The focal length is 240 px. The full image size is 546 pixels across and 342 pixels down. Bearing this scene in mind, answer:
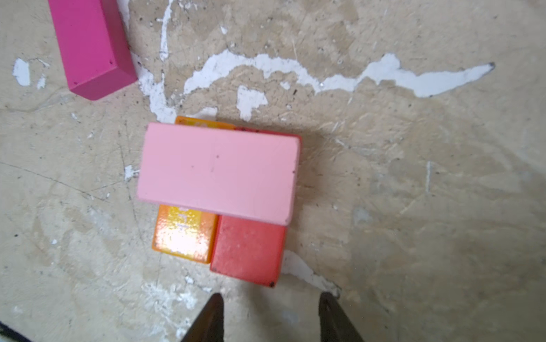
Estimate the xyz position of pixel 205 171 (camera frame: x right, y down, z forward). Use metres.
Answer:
(-0.025, 0.000, 0.087)

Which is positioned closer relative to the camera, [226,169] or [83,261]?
[226,169]

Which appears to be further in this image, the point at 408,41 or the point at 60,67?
the point at 60,67

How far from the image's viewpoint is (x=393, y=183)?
0.11 metres

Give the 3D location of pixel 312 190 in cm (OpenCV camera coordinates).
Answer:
(1.8, 0.8, 11.1)

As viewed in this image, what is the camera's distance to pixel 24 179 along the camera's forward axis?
13.4 centimetres

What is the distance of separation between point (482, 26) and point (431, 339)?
129mm

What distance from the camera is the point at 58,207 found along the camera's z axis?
5.11 inches

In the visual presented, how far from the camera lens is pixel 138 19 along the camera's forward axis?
131 mm

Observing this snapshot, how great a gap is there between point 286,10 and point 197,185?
3.66 inches

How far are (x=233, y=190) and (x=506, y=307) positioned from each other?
0.391 feet

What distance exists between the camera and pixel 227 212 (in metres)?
0.09

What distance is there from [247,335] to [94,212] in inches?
3.92

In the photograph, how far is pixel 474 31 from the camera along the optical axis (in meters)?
0.11

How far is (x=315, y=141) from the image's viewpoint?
11.2 cm

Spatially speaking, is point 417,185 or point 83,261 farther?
point 83,261

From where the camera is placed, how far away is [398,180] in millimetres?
106
